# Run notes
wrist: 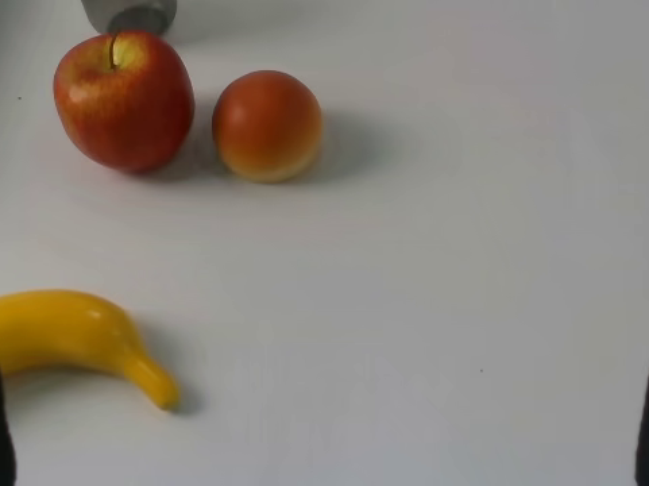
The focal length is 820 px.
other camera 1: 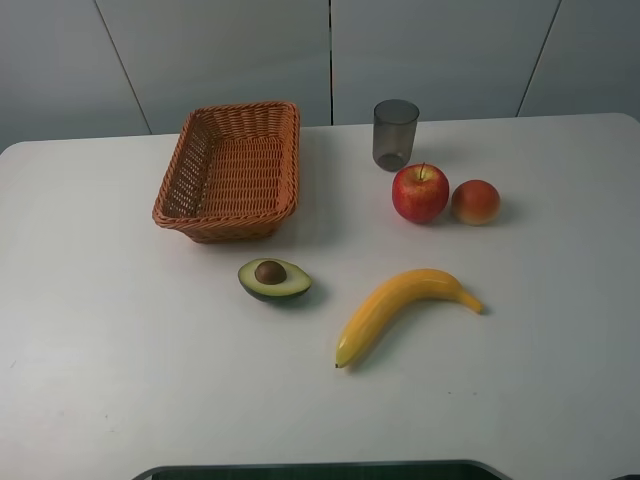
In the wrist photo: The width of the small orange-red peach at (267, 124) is 62mm.
